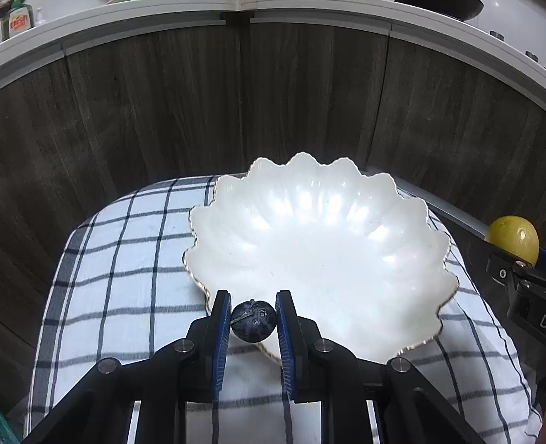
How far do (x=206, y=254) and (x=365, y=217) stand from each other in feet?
0.71

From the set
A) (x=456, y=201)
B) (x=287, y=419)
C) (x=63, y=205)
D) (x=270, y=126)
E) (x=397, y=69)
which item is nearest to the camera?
(x=287, y=419)

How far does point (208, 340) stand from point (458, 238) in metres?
0.64

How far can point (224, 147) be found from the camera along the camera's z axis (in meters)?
0.71

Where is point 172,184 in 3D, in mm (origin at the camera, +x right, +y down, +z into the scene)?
(-170, -65, 406)

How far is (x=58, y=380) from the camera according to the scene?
0.15 meters

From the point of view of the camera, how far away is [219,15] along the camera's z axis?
1.522ft

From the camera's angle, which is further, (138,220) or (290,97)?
(290,97)

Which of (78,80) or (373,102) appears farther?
(373,102)

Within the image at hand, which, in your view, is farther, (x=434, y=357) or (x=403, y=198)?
(x=403, y=198)

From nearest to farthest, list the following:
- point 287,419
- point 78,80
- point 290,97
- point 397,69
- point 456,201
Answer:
1. point 287,419
2. point 78,80
3. point 397,69
4. point 456,201
5. point 290,97

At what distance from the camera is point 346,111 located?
20.72 inches

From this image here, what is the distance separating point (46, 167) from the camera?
0.31 m

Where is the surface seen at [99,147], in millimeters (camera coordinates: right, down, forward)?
(-334, -151, 396)

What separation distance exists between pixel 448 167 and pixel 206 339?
0.57 m

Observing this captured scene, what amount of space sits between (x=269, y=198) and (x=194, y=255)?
0.15 m

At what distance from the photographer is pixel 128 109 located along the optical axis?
1.360 ft

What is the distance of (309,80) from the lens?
53.0 cm

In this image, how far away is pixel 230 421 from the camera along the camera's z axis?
0.17 m

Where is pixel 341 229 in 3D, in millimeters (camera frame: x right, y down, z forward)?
(92, 10, 336)

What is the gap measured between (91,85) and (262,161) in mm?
351

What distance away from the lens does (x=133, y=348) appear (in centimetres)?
20.2
